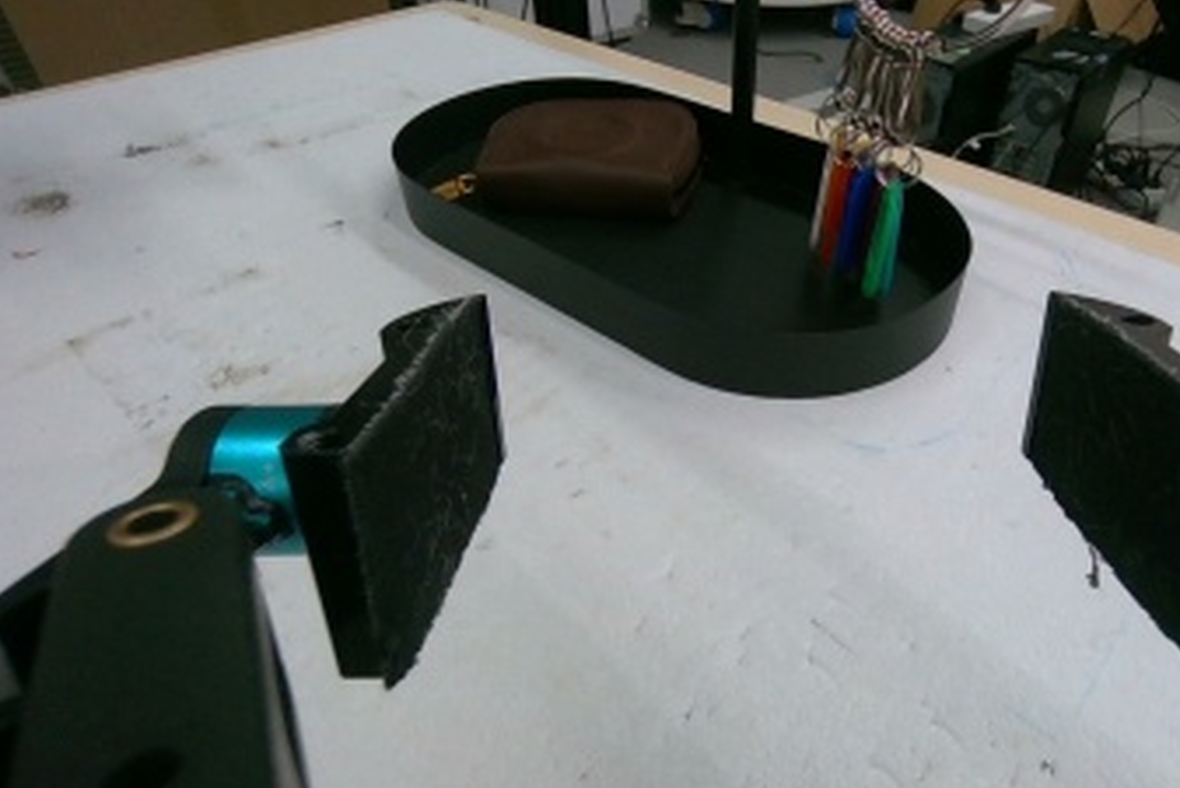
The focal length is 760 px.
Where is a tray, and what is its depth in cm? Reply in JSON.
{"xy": [702, 288], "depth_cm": 32.8}
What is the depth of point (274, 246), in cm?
35.5
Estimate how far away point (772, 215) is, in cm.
37.9
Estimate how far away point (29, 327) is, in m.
0.306
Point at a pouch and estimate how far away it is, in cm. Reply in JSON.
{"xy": [582, 155], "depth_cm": 36.7}
